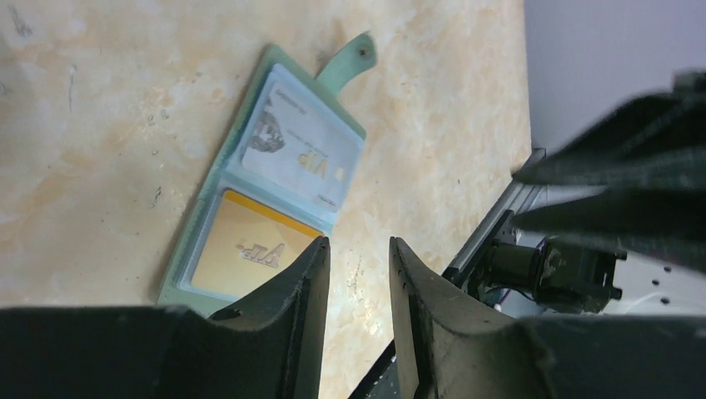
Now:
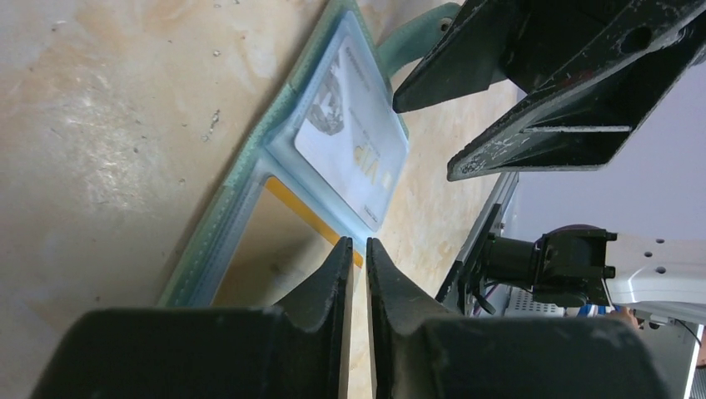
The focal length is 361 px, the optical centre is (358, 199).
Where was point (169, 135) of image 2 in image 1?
[125, 209]
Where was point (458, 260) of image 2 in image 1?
[454, 267]
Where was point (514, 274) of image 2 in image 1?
[517, 280]
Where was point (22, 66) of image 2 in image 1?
[34, 189]
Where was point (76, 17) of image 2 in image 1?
[60, 158]
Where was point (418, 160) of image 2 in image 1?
[375, 185]
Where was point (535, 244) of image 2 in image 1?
[538, 250]
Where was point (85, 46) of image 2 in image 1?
[67, 171]
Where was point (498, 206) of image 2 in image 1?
[509, 212]
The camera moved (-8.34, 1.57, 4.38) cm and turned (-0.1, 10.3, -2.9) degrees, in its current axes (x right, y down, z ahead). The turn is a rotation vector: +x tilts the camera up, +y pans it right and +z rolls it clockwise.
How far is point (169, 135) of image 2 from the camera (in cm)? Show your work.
Match in image 1: (125, 209)
Lens distortion: small
Corrected for the turn = (125, 209) rotated by (0.1, -10.3, 2.9) degrees = (20, 194)
Shift in x = 20 - 169 = -149 px
Pixels from centre = 20 - 358 = -338 px
Depth = (focal length · move right - pixels from centre · move ahead) / shift = (361 · (-8.34) - (-338) · 4.38) / (-149) = (-3010.74 - (-1480.44)) / (-149) = -1530.3 / (-149) = 10.3 cm
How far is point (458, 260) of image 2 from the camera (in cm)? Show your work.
Match in image 1: (454, 267)
Lens distortion: small
Corrected for the turn = (454, 267) rotated by (0.1, -10.3, 2.9) degrees = (384, 267)
Shift in x = 384 - 458 = -74 px
Pixels from centre = 384 - 358 = 26 px
Depth = (focal length · move right - pixels from centre · move ahead) / shift = (361 · (-8.34) - 26 · 4.38) / (-74) = (-3010.74 - 113.88) / (-74) = -3124.62 / (-74) = 42.2 cm
